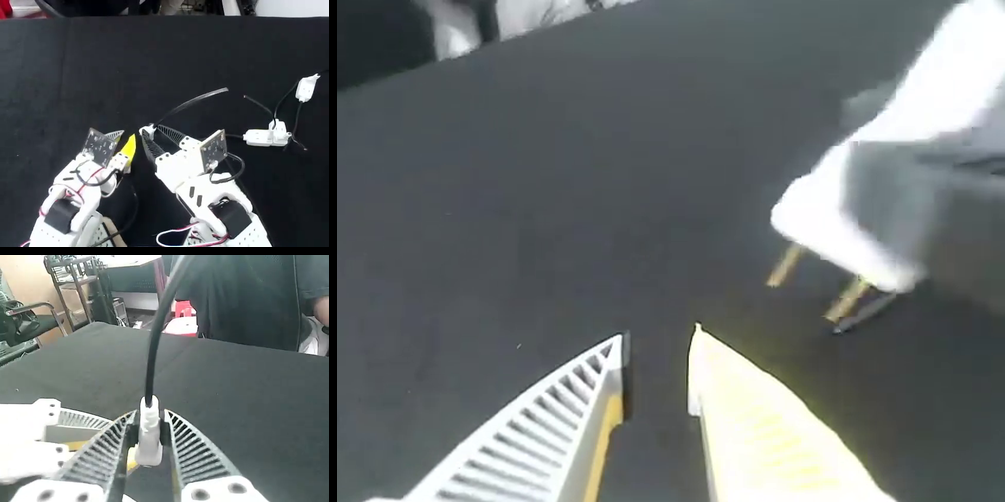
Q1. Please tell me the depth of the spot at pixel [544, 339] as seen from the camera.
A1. roughly 0.280 m

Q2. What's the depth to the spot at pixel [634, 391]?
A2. roughly 0.258 m

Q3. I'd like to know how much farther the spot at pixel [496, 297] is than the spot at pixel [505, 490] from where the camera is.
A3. roughly 0.222 m

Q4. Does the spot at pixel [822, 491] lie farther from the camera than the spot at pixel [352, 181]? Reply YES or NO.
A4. NO

